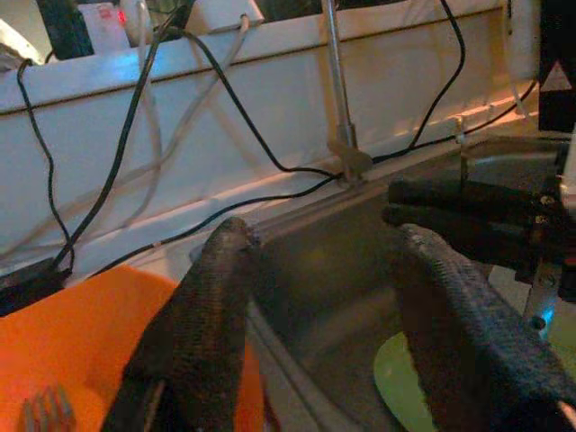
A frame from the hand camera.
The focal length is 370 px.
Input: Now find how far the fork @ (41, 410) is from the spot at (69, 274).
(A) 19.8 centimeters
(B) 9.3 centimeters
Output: (A)
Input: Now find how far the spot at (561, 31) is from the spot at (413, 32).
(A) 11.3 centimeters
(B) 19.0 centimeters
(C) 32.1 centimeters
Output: (B)
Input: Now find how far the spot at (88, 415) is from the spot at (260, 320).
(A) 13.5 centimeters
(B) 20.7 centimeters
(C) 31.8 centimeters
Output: (A)
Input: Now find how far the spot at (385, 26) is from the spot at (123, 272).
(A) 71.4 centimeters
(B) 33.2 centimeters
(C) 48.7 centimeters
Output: (C)
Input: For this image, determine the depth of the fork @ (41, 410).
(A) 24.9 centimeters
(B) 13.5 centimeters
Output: (A)
